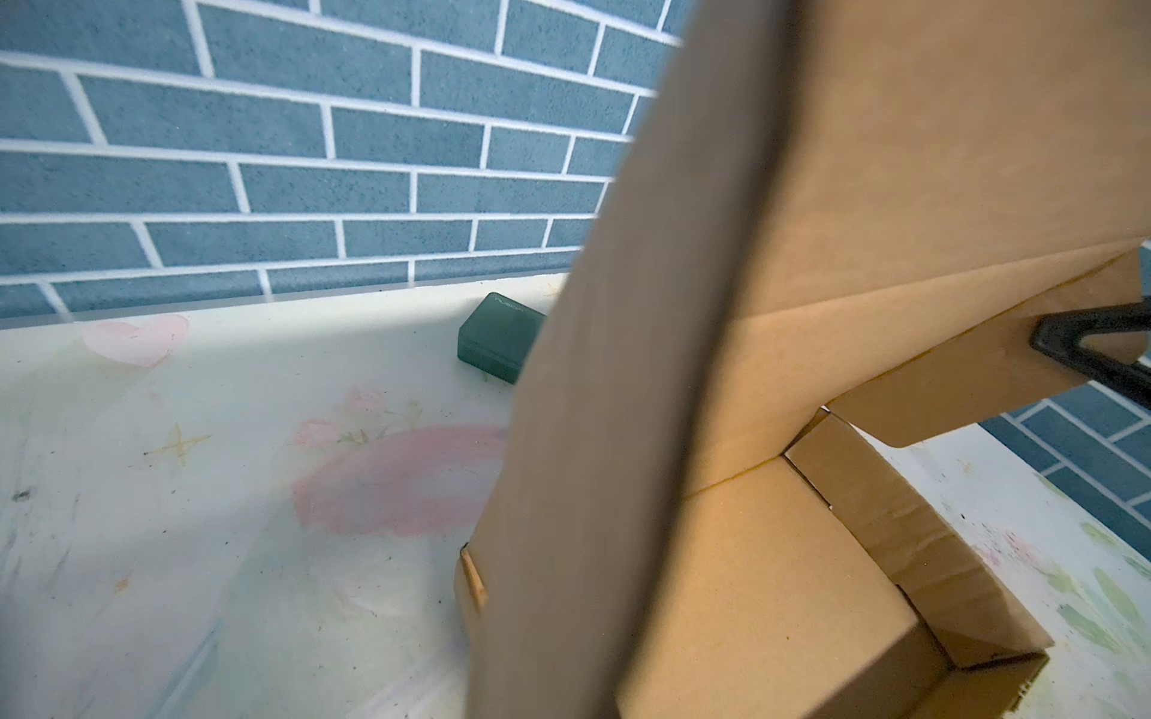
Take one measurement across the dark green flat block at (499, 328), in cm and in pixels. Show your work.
Actual span ≈ 7.0 cm
Edge pixels: (481, 369), (513, 300)
Apparent span = √((513 − 481)² + (369 − 300)²) = 76 px
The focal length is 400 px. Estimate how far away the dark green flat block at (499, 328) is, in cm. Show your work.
Distance = focal length × actual span ÷ apparent span = 400 × 7.0 ÷ 76 = 36.8 cm
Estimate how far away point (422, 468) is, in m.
0.272
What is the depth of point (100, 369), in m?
0.257
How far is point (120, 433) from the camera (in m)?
0.236
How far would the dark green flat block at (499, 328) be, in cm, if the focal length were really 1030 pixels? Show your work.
Distance = focal length × actual span ÷ apparent span = 1030 × 7.0 ÷ 76 = 94.9 cm
